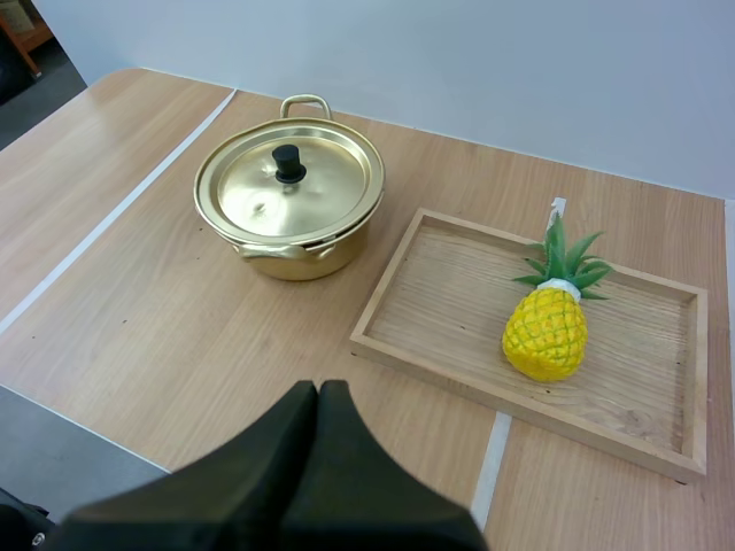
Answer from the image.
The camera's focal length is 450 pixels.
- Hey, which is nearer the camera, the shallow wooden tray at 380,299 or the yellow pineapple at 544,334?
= yellow pineapple
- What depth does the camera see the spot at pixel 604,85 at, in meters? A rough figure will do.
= 0.42
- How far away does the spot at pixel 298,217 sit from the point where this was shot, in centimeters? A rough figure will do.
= 37
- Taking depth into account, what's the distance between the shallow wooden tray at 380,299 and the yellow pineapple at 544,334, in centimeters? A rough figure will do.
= 14
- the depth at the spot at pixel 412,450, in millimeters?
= 330
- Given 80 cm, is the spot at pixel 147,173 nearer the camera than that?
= Yes.
